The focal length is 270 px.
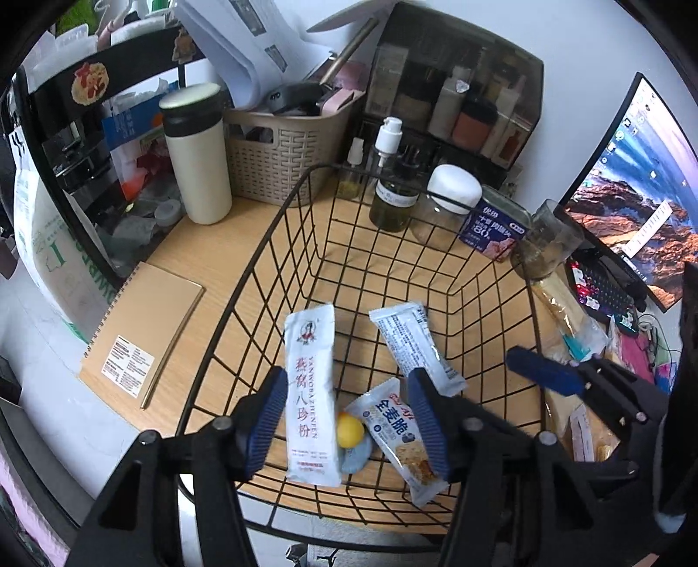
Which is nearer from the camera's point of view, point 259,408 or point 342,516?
point 259,408

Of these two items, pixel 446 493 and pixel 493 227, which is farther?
pixel 493 227

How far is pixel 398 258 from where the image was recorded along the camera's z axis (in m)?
0.316

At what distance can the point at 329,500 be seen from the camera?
164mm

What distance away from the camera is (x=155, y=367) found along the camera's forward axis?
0.189m

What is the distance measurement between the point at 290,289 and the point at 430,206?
0.186m

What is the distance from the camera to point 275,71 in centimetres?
20.2

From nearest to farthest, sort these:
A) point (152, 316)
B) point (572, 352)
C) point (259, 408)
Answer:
point (259, 408) → point (152, 316) → point (572, 352)

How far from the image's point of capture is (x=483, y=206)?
0.302 meters

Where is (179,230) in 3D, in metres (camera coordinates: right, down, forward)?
(-0.209, -0.077, 0.277)

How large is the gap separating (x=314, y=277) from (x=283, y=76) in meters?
0.246

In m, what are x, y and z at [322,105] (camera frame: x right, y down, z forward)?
(-0.028, -0.208, 0.242)

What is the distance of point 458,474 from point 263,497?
17.7 cm

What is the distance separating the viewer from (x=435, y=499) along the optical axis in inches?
6.83

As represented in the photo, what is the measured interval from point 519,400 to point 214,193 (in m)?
0.417

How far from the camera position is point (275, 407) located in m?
0.093

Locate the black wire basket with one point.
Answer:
[279,227]

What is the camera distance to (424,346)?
226mm
